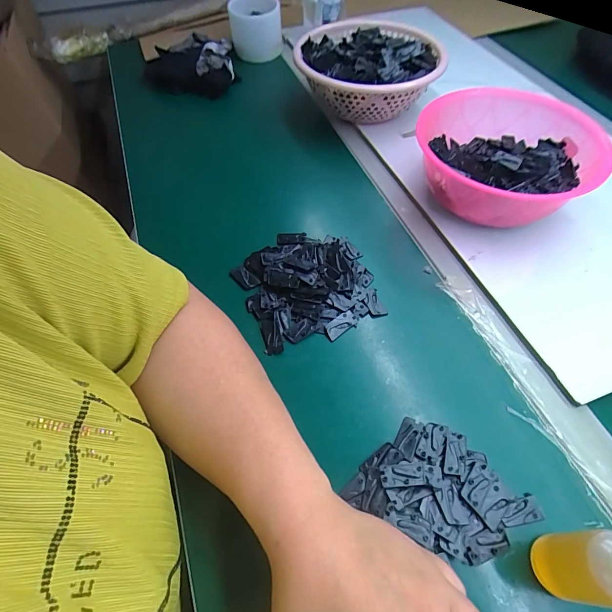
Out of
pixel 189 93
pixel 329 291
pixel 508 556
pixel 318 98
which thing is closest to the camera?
pixel 508 556

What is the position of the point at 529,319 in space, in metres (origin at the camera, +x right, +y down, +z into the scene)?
(0.249, 0.015, 0.415)

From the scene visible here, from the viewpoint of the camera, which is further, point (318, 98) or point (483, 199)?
point (318, 98)

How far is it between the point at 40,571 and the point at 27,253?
0.465 ft

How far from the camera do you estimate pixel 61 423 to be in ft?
0.59

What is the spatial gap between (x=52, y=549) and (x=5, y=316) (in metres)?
0.11

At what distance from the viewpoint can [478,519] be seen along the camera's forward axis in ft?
0.90

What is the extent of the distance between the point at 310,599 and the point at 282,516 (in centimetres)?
4.3

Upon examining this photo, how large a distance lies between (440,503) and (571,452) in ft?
0.39

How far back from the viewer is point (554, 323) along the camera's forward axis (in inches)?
16.15

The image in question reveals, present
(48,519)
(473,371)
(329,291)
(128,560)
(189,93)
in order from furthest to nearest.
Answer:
(189,93)
(329,291)
(473,371)
(128,560)
(48,519)

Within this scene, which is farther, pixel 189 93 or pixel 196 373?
pixel 189 93

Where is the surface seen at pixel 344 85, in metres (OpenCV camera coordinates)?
(0.047, -0.268, 0.453)

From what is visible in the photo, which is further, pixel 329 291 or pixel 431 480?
pixel 329 291

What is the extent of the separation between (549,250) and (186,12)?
2.698 ft

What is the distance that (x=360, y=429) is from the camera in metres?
0.32

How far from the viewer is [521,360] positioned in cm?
34.4

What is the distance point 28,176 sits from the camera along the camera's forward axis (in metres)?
0.22

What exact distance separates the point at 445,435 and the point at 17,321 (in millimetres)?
298

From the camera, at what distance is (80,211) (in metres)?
0.24

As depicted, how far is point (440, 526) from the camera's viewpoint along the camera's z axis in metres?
0.27

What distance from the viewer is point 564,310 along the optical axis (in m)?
0.41

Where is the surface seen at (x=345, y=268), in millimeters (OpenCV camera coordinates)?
(41, -39, 388)
